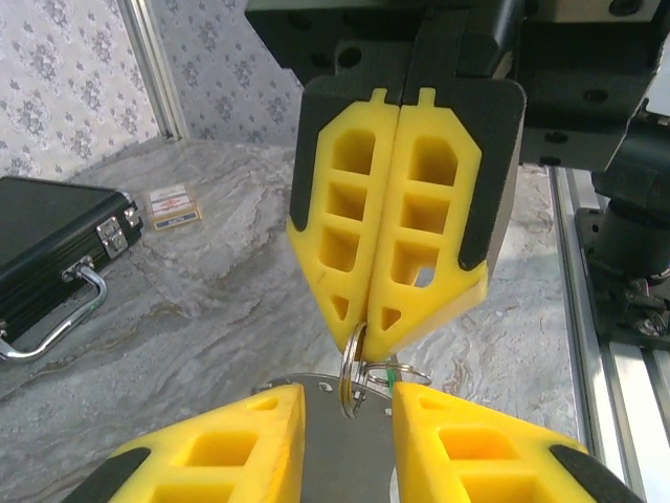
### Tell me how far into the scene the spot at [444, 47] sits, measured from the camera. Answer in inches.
3.5in.

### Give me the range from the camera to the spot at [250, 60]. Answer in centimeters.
73.2cm.

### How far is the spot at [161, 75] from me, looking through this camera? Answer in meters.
0.795m.

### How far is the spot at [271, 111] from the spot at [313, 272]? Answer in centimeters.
73.6cm.

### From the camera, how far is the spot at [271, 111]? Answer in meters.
0.779m.

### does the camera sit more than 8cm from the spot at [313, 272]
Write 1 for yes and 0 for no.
1

